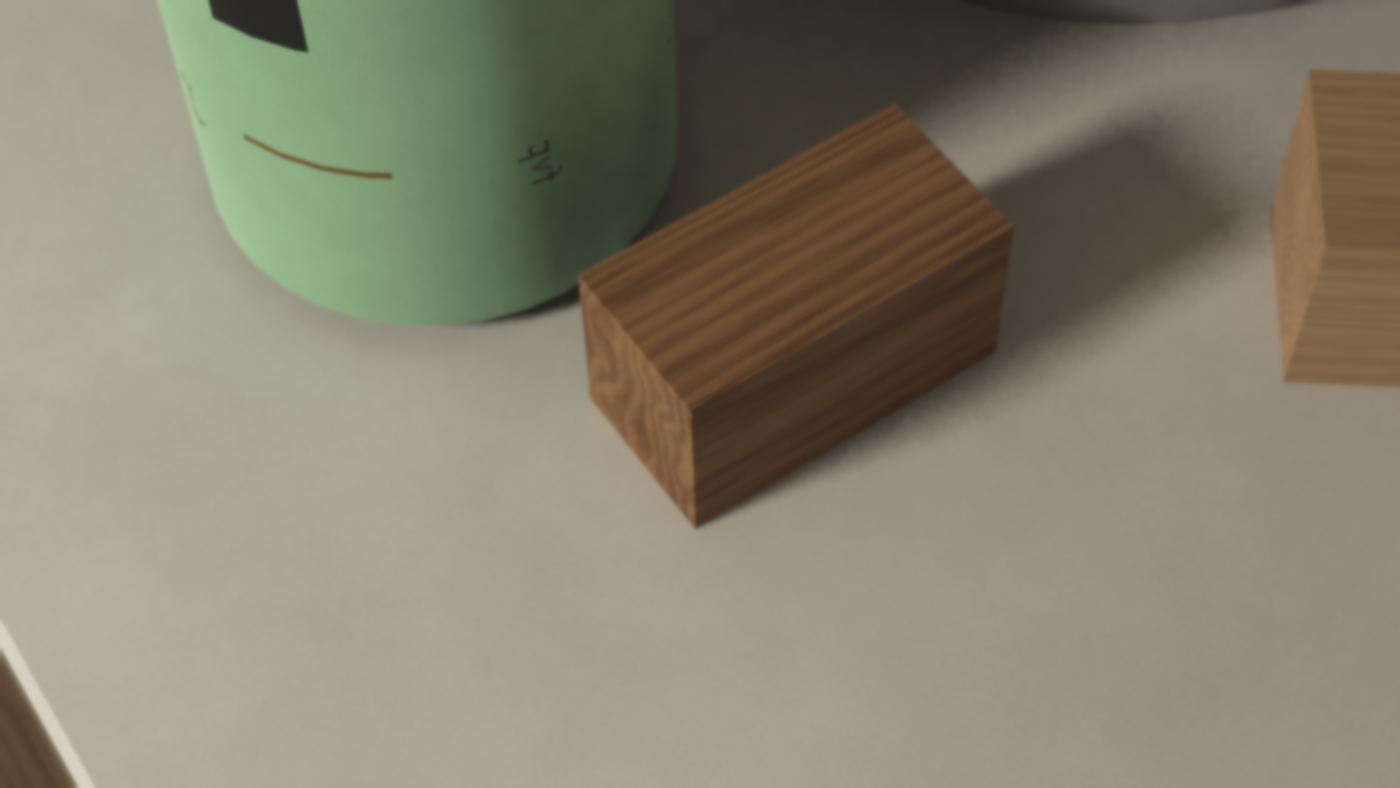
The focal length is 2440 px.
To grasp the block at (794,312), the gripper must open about 4.8 cm.
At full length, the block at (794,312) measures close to 7.5 cm.
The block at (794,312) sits 39.7 cm from the camera.
